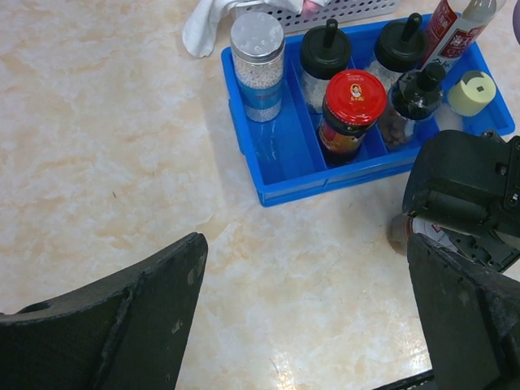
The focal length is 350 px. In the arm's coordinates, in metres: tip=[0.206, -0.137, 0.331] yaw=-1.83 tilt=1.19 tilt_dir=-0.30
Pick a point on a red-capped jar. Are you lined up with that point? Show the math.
Red-capped jar: pixel (356, 99)
Going straight down, the gripper lands at: (276, 287)
Error right in the picture ≈ 0.073 m
Error up in the picture ≈ 0.186 m
Picture right, in the arm's axes = (cos(yaw), sin(yaw)) = (cos(-1.83), sin(-1.83)) = (-0.256, -0.967)
Picture up, in the arm's axes = (-sin(yaw), cos(yaw)) = (0.967, -0.256)
Move = error right × picture right + error up × picture up = 0.073 × (-0.256, -0.967) + 0.186 × (0.967, -0.256) = (0.161, -0.118) m
New position = tip + move = (0.206, -0.137) + (0.161, -0.118) = (0.367, -0.255) m
Length of the move = √(0.161² + (-0.118)²) = 0.200 m
Lined up (within 0.02 m)? 0.200 ≥ 0.02, so no
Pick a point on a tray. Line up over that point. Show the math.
Tray: pixel (267, 137)
Going straight down, the gripper lands at: (276, 287)
Error right in the picture ≈ -0.019 m
Error up in the picture ≈ 0.206 m
Picture right, in the arm's axes = (cos(yaw), sin(yaw)) = (cos(-1.83), sin(-1.83)) = (-0.256, -0.967)
Picture up, in the arm's axes = (-sin(yaw), cos(yaw)) = (0.967, -0.256)
Move = error right × picture right + error up × picture up = -0.019 × (-0.256, -0.967) + 0.206 × (0.967, -0.256) = (0.204, -0.034) m
New position = tip + move = (0.206, -0.137) + (0.204, -0.034) = (0.410, -0.171) m
Length of the move = √(0.204² + (-0.034)²) = 0.207 m
Lined up before the move (within 0.02 m)? 0.207 ≥ 0.02, so no
